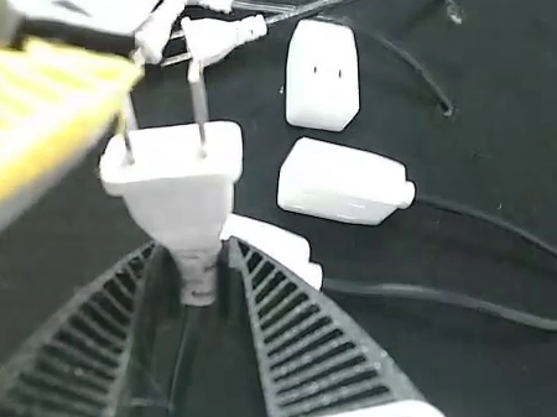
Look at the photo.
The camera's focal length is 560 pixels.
- checking depth order, the point at (296,364) or the point at (327,250) nearer the camera?
- It looks like the point at (296,364) is nearer.
- Range to the loose plugs at pixel (208,30)?
- It's roughly 25.1 centimetres from the lens.
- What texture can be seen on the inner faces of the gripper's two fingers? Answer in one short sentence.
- They have a row of ribs with dark gaps between them.
- Length of the straight line joining the point at (296,364) and the loose plugs at pixel (208,30)?
- Estimated: 19.6 centimetres.
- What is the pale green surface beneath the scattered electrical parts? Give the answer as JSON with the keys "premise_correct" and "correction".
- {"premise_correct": false, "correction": "The surface beneath the parts is black or very dark, not pale green."}
- Pick the farther one: the point at (396,31) or the point at (249,312).
- That would be the point at (396,31).
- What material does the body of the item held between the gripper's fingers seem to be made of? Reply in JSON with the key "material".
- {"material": "plastic"}
